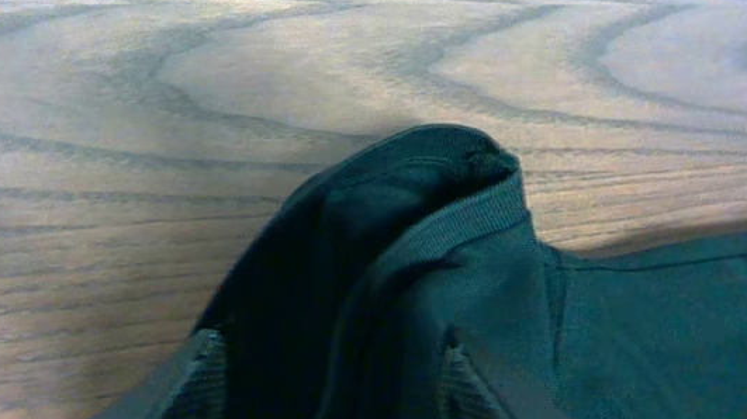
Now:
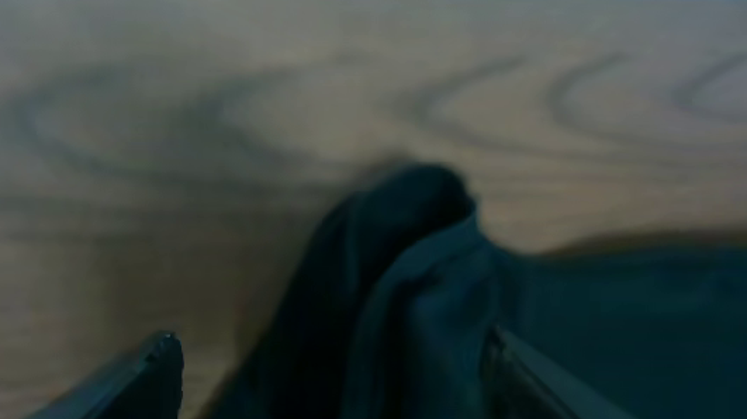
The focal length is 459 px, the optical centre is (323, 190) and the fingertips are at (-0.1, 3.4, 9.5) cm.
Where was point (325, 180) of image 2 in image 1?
[298, 153]
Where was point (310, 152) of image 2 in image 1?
[279, 119]
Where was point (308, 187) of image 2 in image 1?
[281, 161]
